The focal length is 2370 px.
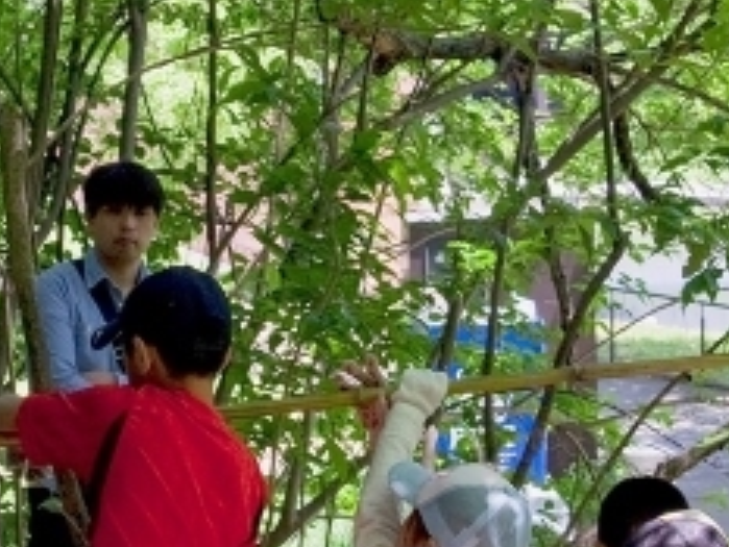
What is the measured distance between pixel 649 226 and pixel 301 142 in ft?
3.33

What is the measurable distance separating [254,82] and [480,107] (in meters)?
2.84

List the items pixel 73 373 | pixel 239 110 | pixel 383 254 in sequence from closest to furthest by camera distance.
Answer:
pixel 73 373 → pixel 383 254 → pixel 239 110

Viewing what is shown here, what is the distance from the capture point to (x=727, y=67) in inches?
278

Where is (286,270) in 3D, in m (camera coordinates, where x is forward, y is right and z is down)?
(6.11, -0.20, -0.01)

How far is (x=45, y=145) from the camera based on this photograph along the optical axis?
25.5 ft

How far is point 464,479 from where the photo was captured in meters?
4.33

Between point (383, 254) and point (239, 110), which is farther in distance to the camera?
point (239, 110)

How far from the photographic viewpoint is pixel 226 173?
26.3ft

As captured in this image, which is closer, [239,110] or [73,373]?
[73,373]

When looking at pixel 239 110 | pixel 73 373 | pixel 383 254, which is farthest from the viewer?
pixel 239 110

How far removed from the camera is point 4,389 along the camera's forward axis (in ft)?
26.4

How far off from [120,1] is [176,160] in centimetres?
90

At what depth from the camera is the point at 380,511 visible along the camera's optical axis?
4652 mm

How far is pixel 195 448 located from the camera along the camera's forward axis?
14.8 ft

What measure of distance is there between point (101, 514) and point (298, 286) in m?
1.75

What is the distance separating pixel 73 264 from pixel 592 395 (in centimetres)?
202

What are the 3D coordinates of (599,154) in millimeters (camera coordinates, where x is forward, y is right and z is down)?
(9122, 900, -455)

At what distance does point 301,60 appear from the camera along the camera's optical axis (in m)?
8.01

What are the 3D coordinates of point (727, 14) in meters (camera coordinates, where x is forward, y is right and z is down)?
(5.76, 0.88, -0.63)

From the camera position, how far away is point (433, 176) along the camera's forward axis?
6.63m

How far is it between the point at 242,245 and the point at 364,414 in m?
3.55
